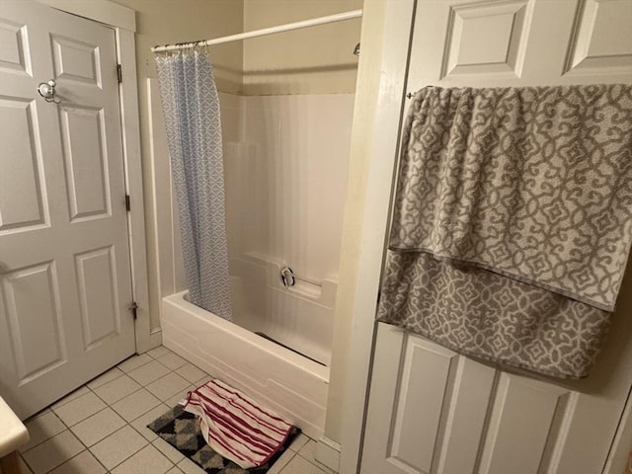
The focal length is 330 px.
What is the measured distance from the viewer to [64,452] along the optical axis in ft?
5.00

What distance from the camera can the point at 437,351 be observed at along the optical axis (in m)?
1.17

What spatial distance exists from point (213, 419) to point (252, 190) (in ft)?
5.21

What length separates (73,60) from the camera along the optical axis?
63.3 inches

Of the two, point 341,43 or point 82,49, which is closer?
point 82,49

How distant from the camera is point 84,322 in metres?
1.88

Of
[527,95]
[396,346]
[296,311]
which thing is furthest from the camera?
[296,311]

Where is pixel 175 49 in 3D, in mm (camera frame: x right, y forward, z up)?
(-764, 1814, 1015)

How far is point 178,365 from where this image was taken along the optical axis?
2.17 meters

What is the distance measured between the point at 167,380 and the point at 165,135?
4.90 feet

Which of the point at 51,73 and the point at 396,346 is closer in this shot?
the point at 396,346

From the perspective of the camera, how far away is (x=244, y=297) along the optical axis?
2664 mm

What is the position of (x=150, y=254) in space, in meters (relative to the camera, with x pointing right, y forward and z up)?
(-1.07, 2.16, -0.11)

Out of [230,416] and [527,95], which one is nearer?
[527,95]

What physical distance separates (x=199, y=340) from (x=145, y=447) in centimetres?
62

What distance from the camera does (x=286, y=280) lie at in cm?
249

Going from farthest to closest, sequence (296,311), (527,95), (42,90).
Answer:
1. (296,311)
2. (42,90)
3. (527,95)

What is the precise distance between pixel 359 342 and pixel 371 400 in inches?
9.8

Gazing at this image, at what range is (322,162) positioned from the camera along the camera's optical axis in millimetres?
2275

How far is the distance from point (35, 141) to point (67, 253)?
0.56 m

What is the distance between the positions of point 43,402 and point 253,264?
1.45 meters

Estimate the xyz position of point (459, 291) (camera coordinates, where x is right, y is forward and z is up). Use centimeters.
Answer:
(44, 103, -17)

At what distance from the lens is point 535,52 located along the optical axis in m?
0.88
